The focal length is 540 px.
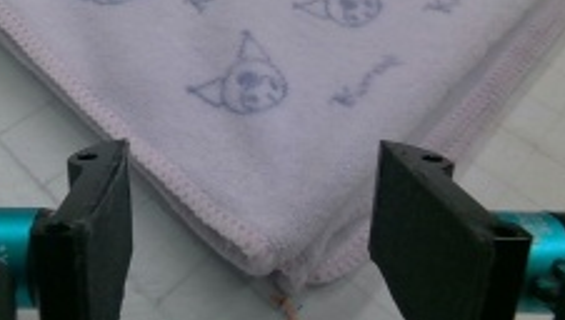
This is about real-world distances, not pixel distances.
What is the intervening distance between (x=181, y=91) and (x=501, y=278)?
0.101 metres

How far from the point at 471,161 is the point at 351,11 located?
6.0 cm

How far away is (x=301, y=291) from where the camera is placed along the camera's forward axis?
13.6 cm

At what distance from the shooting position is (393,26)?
180 mm

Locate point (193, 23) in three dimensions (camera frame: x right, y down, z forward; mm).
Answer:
(-28, -43, 168)

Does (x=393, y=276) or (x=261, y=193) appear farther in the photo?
(x=261, y=193)

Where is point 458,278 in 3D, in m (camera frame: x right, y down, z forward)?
(0.024, 0.016, 0.078)

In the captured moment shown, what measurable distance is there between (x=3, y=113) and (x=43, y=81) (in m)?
0.017

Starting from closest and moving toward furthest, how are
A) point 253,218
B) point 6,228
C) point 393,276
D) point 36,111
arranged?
point 6,228 < point 393,276 < point 253,218 < point 36,111

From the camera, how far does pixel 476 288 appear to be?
75 mm

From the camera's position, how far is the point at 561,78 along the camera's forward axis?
0.666 ft

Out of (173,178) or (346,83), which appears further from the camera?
(346,83)

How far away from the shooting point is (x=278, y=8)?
17.8 cm

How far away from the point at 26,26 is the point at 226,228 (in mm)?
93

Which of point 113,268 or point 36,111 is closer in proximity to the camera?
point 113,268

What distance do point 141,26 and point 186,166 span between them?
0.055m

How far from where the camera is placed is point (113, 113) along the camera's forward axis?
145mm

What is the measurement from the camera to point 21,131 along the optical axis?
0.151 m

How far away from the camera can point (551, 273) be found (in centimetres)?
8.1

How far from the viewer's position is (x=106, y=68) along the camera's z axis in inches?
6.03

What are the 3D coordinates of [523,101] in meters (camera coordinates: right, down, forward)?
(0.078, -0.019, 0.192)

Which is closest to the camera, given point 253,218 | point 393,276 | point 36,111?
point 393,276

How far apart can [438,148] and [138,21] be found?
9.9cm
